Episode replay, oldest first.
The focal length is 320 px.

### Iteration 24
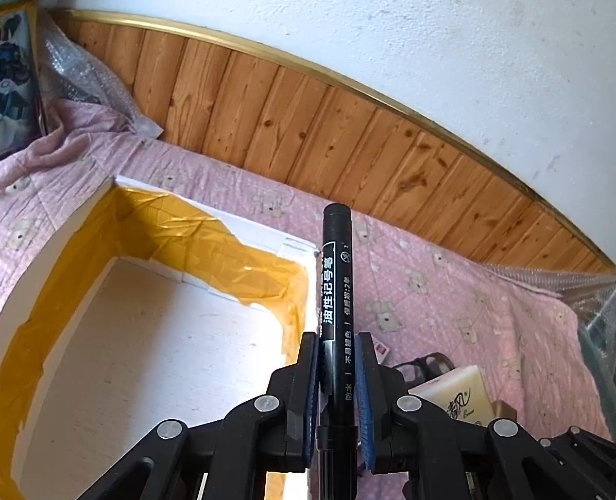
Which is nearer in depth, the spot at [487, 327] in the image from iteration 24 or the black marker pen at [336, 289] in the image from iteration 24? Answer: the black marker pen at [336, 289] in the image from iteration 24
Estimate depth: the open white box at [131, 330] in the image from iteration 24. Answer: 28.7 centimetres

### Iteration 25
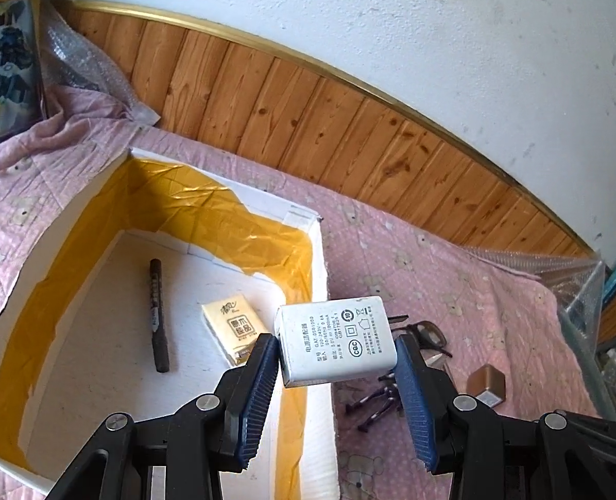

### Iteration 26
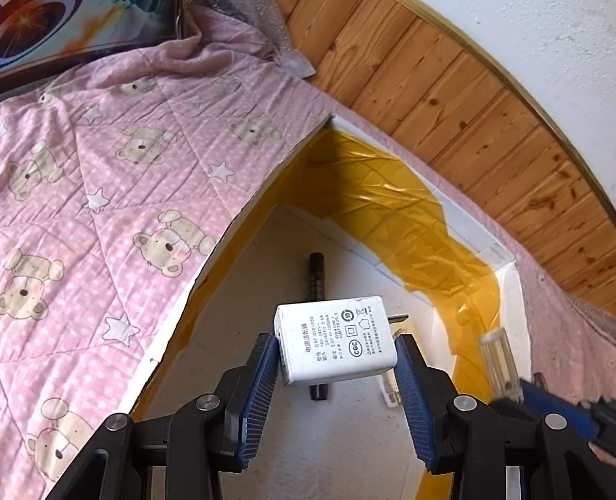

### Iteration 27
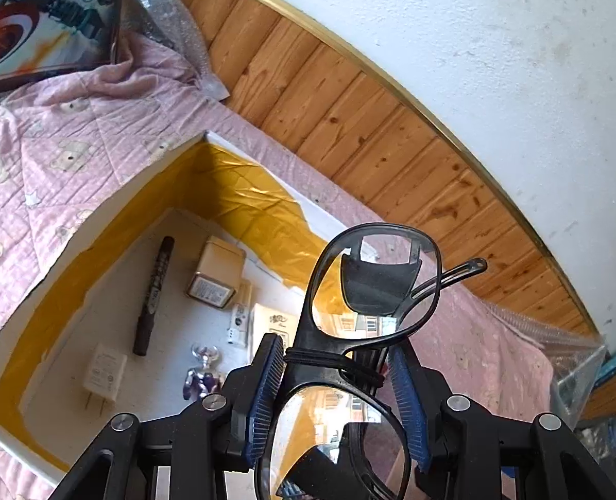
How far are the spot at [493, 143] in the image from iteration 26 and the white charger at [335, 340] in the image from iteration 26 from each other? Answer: 52.8 centimetres
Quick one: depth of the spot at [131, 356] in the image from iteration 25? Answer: 25.5 centimetres

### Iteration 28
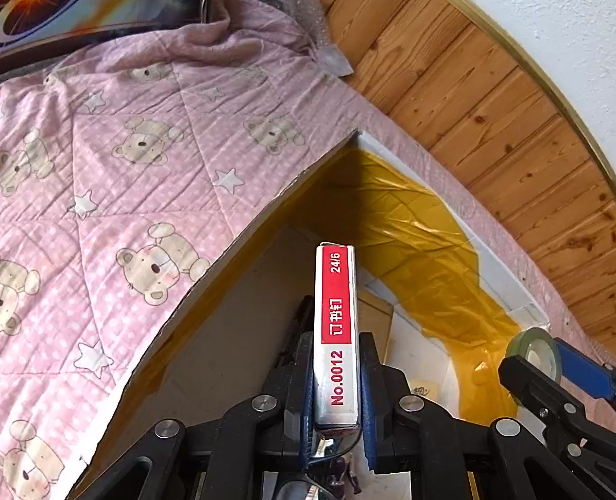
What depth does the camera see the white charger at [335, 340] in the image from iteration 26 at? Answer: 10.9 centimetres
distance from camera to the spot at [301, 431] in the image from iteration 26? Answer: 21.2 centimetres
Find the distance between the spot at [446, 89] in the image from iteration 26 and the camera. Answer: 44.3 centimetres
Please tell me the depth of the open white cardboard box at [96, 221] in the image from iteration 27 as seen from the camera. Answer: 17.9 centimetres
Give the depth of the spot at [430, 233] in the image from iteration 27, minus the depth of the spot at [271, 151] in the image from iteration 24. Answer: 8.8 centimetres
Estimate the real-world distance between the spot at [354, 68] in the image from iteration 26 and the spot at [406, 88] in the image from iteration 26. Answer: 9.5 centimetres
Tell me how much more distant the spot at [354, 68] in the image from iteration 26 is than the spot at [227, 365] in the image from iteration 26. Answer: 26.1 centimetres
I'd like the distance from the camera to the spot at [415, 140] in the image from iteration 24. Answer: 53.6 centimetres
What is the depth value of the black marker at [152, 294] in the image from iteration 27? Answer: 27.2 centimetres
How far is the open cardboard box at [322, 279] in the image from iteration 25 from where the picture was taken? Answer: 26.9 centimetres
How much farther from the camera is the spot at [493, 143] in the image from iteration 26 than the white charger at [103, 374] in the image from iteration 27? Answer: 27.2 centimetres
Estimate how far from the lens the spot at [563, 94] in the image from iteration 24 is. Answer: 41.8 centimetres
